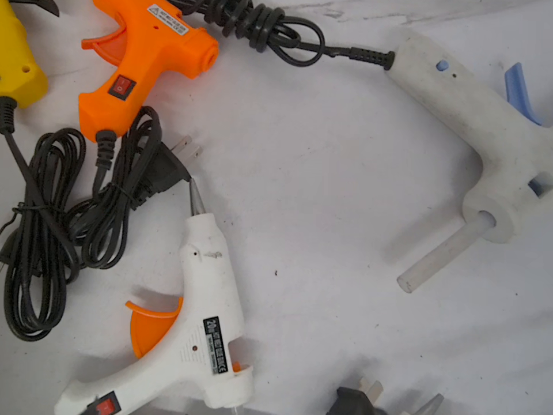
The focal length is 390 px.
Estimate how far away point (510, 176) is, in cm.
24.5
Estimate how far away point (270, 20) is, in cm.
25.6
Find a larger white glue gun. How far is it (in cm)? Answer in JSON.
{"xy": [181, 342], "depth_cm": 21.9}
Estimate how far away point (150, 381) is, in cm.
21.4
